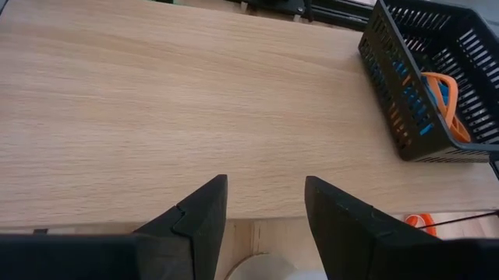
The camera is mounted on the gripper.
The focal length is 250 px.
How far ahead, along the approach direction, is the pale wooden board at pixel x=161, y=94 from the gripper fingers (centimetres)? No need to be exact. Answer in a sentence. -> The pale wooden board at pixel x=161, y=94 lies ahead of the gripper tips, along the gripper axis, by 9 cm.
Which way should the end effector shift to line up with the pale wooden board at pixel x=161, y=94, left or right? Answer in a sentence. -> Relative to the gripper, the pale wooden board at pixel x=161, y=94 is on the left.
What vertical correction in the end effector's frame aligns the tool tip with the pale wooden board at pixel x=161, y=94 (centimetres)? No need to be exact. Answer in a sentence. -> The up/down move of the end effector in its own frame that lines it up with the pale wooden board at pixel x=161, y=94 is 2 cm up.
